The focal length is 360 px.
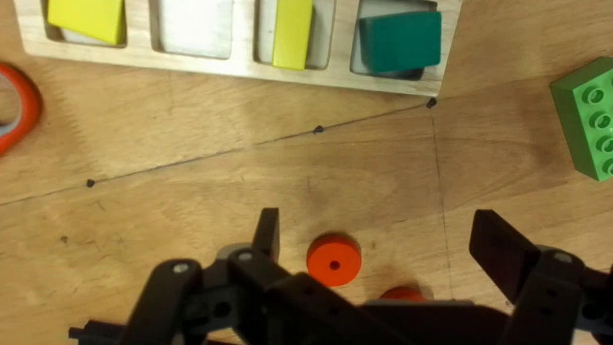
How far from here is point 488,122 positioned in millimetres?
215

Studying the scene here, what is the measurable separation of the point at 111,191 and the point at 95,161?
0.067ft

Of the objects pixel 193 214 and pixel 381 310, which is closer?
pixel 381 310

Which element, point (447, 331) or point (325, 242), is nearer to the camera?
point (447, 331)

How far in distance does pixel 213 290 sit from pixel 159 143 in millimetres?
131

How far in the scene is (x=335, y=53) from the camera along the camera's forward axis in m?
0.186

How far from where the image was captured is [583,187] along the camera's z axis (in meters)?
0.232

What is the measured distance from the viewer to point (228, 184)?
8.84 inches

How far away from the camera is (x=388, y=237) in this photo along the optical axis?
243mm

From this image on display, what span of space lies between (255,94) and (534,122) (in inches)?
6.55

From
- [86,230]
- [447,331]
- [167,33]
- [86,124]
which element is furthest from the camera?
[86,230]

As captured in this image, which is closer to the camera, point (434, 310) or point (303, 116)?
point (434, 310)

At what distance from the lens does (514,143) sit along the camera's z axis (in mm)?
220

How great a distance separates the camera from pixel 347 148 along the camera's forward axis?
0.218 metres

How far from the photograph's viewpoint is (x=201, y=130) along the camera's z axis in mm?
211

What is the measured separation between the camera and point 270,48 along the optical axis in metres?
0.191

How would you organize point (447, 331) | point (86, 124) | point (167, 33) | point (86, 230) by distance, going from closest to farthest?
point (447, 331) < point (167, 33) < point (86, 124) < point (86, 230)

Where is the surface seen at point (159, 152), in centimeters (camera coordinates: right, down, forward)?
(-8.7, -1.2, 21.5)

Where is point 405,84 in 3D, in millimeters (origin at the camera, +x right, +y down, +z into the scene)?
(53, -47, 192)

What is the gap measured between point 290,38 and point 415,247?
16.1cm

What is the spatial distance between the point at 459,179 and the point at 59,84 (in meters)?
0.240

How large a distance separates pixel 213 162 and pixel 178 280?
0.125 meters

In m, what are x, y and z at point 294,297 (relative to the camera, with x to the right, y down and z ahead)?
(-0.003, 0.031, 0.088)
